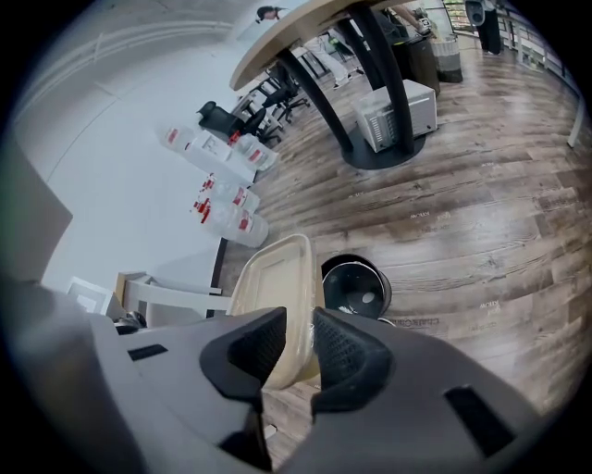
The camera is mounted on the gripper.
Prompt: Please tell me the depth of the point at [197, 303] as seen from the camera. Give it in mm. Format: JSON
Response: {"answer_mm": 442}

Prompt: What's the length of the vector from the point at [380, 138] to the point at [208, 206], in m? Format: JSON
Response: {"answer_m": 1.157}

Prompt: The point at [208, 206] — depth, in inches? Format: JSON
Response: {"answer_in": 33.8}

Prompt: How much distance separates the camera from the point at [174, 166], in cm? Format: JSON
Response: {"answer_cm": 121.0}

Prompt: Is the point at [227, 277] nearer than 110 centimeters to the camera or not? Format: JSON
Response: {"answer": false}

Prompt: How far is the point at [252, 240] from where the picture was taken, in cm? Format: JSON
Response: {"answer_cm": 111.8}

